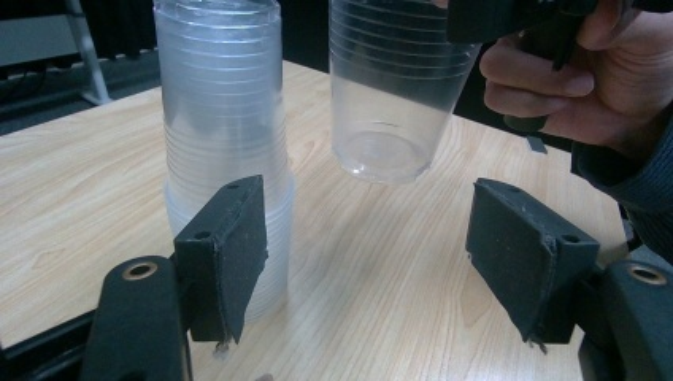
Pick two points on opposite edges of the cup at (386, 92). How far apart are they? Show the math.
True span ≈ 5.1 cm
Edges: (332, 92), (459, 92)
Span in the image = 459 − 332 = 127 px
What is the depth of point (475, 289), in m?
0.27
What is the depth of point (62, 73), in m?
1.78
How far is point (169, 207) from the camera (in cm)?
18.0
